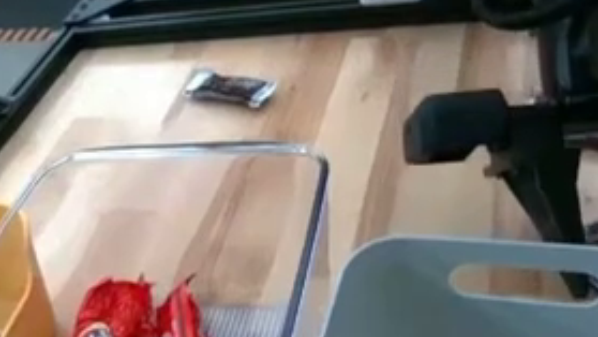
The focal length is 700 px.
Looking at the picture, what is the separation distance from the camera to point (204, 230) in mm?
449

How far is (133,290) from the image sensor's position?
0.358m

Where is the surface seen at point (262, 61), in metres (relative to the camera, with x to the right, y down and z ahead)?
(-0.033, -0.090, 0.605)

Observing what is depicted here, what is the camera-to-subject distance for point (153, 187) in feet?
1.616

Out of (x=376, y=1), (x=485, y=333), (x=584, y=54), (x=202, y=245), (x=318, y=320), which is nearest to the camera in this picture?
(x=485, y=333)

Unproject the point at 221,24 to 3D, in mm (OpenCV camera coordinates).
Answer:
(-72, -129, 645)

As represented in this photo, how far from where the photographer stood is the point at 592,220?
407 mm

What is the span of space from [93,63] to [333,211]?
0.331m

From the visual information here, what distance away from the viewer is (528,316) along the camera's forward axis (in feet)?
1.012

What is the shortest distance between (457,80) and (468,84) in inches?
0.41

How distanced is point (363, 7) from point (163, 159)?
0.214m

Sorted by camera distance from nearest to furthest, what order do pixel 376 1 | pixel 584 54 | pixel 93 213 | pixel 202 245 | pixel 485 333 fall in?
pixel 485 333 < pixel 584 54 < pixel 202 245 < pixel 93 213 < pixel 376 1

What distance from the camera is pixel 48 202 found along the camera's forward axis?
1.637 ft

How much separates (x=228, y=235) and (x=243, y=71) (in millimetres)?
198

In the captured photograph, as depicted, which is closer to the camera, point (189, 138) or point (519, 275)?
point (519, 275)

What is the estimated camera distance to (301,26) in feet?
2.058

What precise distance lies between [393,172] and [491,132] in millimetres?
132

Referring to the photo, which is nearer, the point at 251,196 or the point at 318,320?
the point at 318,320

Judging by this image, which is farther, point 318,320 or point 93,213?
point 93,213

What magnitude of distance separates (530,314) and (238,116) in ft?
0.971

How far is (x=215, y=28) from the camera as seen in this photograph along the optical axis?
0.647 meters

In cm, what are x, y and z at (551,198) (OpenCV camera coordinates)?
(11.6, 1.5, 34.8)

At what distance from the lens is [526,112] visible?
0.346 meters
